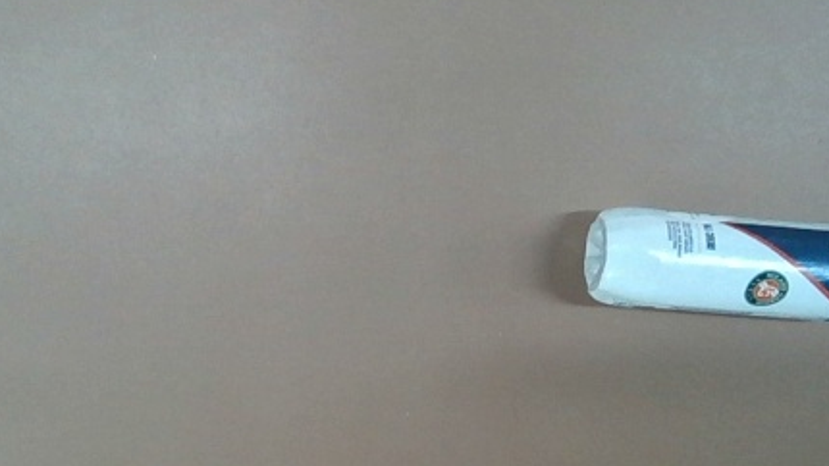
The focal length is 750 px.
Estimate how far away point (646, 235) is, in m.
0.54
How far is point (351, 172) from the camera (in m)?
0.60
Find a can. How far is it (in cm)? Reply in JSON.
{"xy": [671, 260], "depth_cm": 53.9}
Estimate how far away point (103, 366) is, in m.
0.64
